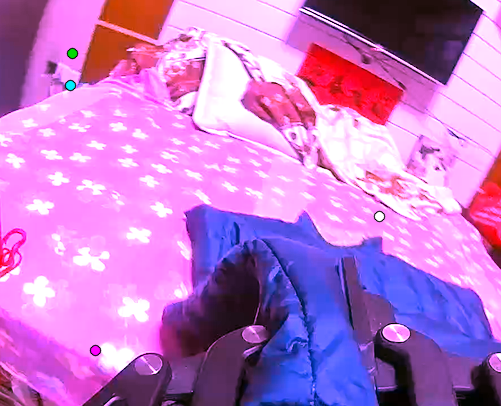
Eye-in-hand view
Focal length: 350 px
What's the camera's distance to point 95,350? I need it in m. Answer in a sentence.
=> It's 0.297 m away.
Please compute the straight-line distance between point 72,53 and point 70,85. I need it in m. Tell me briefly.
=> About 0.159 m apart.
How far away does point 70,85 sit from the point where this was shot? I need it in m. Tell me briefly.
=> Somewhere near 1.502 m.
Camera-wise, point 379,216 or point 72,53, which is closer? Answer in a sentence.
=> Point 379,216 is closer.
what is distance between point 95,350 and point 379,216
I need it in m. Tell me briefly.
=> Around 0.870 m, point to point.
